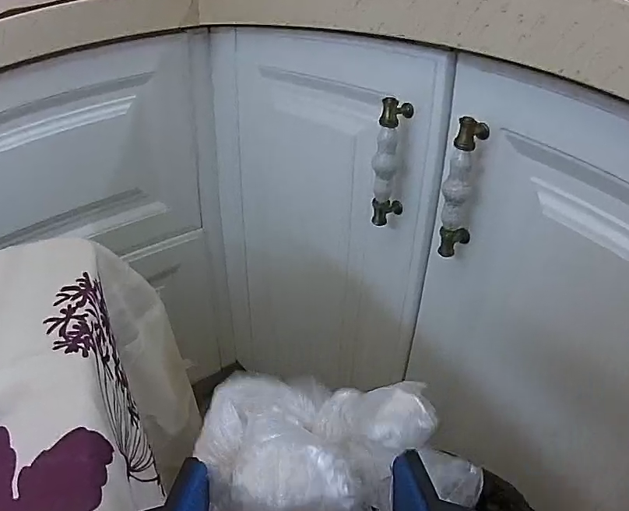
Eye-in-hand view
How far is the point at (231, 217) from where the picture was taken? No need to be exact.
73 cm
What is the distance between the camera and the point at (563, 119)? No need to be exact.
29 cm
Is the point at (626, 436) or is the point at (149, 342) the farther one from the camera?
the point at (149, 342)
